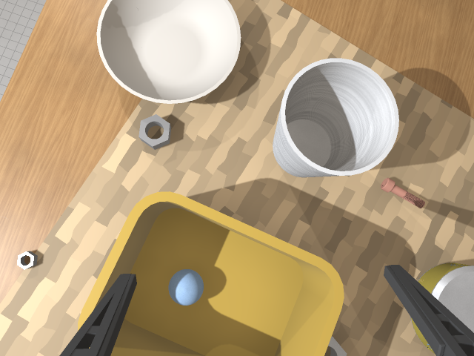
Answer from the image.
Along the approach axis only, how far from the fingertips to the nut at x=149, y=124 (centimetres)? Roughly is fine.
21cm

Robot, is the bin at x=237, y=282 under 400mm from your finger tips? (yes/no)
yes

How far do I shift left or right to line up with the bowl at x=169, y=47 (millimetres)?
67mm left

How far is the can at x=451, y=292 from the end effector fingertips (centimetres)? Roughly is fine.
24cm

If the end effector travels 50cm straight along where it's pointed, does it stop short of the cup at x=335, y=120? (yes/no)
no

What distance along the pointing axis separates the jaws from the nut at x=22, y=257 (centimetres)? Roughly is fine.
15cm

